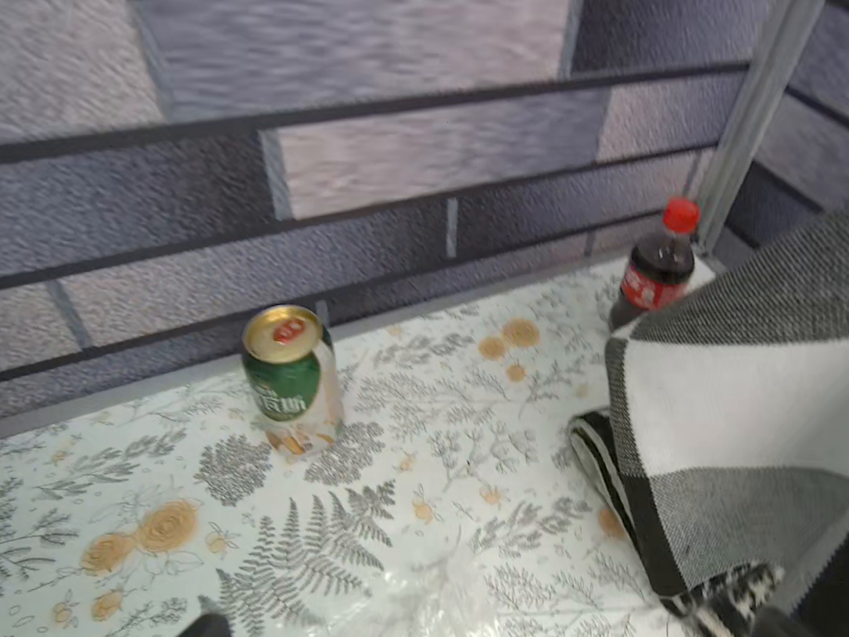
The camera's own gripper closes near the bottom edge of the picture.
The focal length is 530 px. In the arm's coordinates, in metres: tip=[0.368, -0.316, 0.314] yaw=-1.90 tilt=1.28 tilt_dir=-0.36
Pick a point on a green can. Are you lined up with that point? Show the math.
Green can: at (293, 377)
Spot straight below the gripper: below the picture
Gap right in the picture ~ -0.116 m
Gap up in the picture ~ 0.224 m
Picture right, in the arm's axes = (cos(yaw), sin(yaw)) = (cos(-1.90), sin(-1.90)) = (-0.323, -0.946)
Picture up, in the arm's axes = (-sin(yaw), cos(yaw)) = (0.946, -0.323)
Move = gap right * picture right + gap up * picture up = -0.116 * (-0.323, -0.946) + 0.224 * (0.946, -0.323) = (0.249, 0.037) m
Goal = tip + move = (0.368, -0.316) + (0.249, 0.037) = (0.617, -0.279) m
Length of the move = sqrt(0.249**2 + 0.037**2) = 0.252 m
Lined up (within 0.02 m)? 0.252 >= 0.02, so no
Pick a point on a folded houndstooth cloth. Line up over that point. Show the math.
Folded houndstooth cloth: at (729, 595)
Spot straight below the gripper: below the picture
Gap right in the picture ~ 0.208 m
Gap up in the picture ~ 0.123 m
Picture right, in the arm's axes = (cos(yaw), sin(yaw)) = (cos(-1.90), sin(-1.90)) = (-0.323, -0.946)
Picture up, in the arm's axes = (-sin(yaw), cos(yaw)) = (0.946, -0.323)
Move = gap right * picture right + gap up * picture up = 0.208 * (-0.323, -0.946) + 0.123 * (0.946, -0.323) = (0.049, -0.236) m
Goal = tip + move = (0.368, -0.316) + (0.049, -0.236) = (0.417, -0.552) m
Length of the move = sqrt(0.049**2 + (-0.236)**2) = 0.241 m
Lined up already (within 0.02 m)? 0.241 >= 0.02, so no
